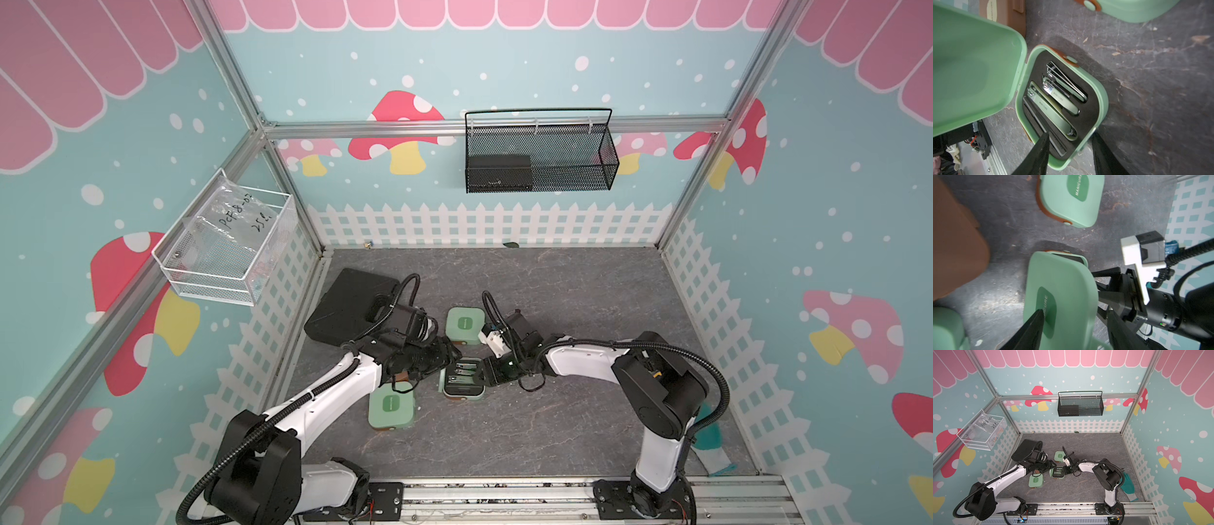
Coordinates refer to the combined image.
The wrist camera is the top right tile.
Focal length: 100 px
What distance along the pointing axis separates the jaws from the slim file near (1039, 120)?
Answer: Roughly 1.3 inches
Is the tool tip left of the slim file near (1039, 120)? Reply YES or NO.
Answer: NO
